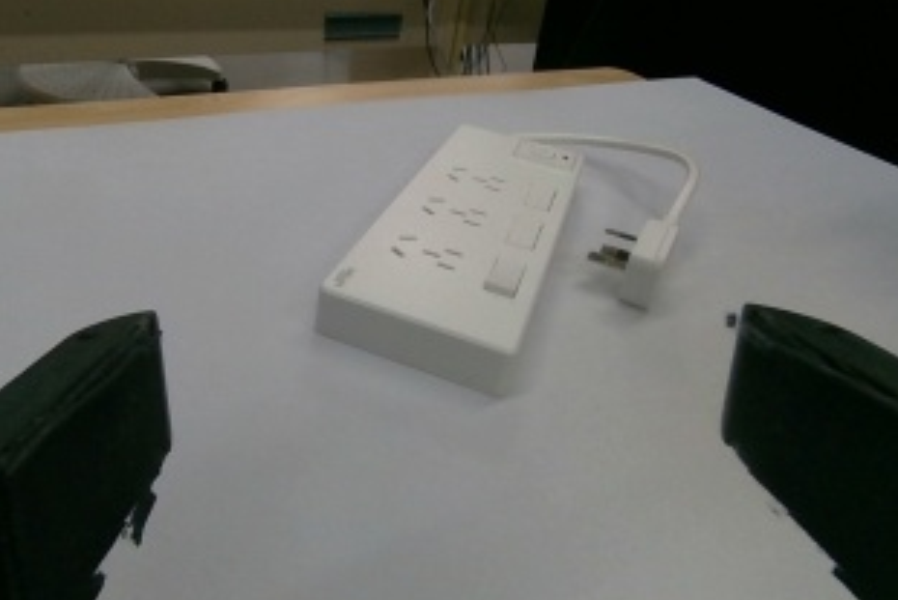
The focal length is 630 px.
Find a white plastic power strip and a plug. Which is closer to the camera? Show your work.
White plastic power strip: pixel (427, 294), depth ≈ 26.7 cm
Plug: pixel (641, 262), depth ≈ 29.8 cm
Comparison: 26.7 < 29.8
Closer: white plastic power strip
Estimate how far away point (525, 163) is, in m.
0.382
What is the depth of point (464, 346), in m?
0.250
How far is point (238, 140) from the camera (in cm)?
42.1
